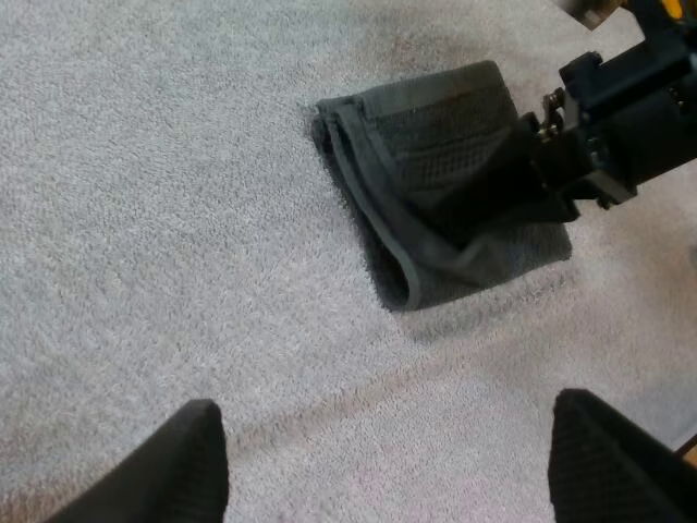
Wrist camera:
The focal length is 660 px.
depth reading for the spot at pixel (x=85, y=458) = 0.280 m
the folded dark grey-green towel at pixel (x=436, y=163) distance to camera = 0.399 m
deeper object, the spot at pixel (x=88, y=203) vs the spot at pixel (x=401, y=105) = the spot at pixel (x=401, y=105)
farther-by the spot at pixel (x=477, y=328) vs the spot at pixel (x=163, y=341) = 0.102 m
the spot at pixel (x=532, y=31) depth from viewpoint = 0.535 m
distance camera to the spot at pixel (x=592, y=323) = 0.470 m
